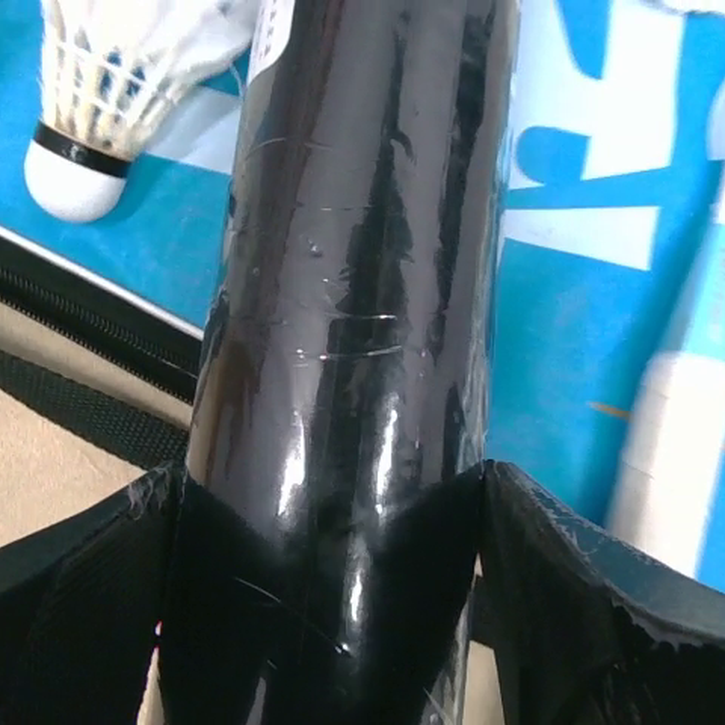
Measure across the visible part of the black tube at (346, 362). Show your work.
True size ~ 5.8 cm
Opposite edges: (205, 349), (487, 376)
Size in the image = sqrt((487 - 205)**2 + (376 - 349)**2) = 283 px
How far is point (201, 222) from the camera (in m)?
0.204
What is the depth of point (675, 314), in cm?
20.3
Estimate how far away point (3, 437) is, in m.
0.201
